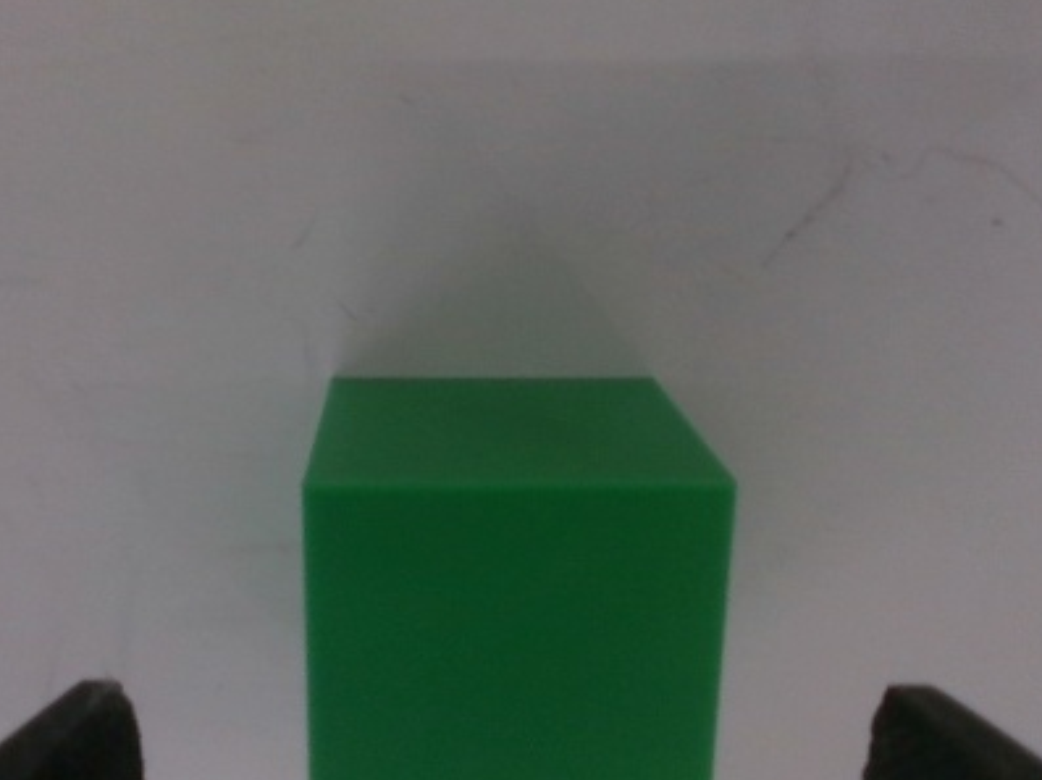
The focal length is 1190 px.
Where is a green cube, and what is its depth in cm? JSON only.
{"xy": [515, 613], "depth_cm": 13.6}
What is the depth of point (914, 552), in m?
0.191
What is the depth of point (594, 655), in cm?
13.8
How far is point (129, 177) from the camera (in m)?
0.169
